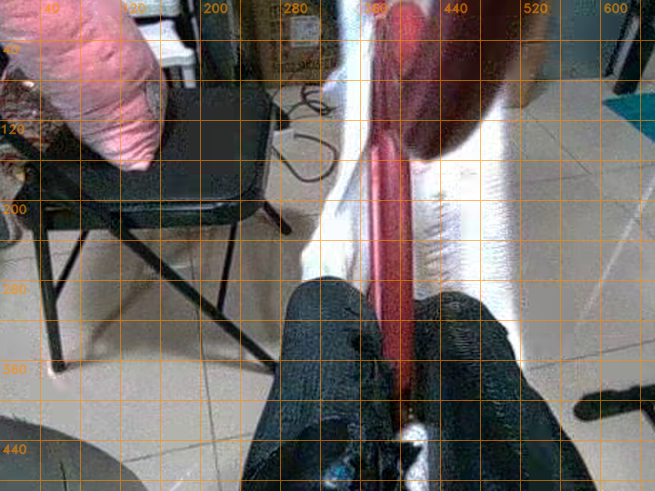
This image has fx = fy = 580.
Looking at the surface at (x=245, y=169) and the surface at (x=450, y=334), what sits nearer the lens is the surface at (x=450, y=334).
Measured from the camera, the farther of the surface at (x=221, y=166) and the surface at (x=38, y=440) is the surface at (x=221, y=166).
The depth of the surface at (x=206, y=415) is 40.5 inches.
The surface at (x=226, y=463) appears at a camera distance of 38.0 inches.
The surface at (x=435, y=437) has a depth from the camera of 2.7 inches.
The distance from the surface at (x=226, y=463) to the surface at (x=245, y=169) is 19.4 inches.
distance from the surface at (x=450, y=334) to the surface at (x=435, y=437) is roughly 0.6 inches
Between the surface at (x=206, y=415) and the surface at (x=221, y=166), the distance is 17.5 inches.
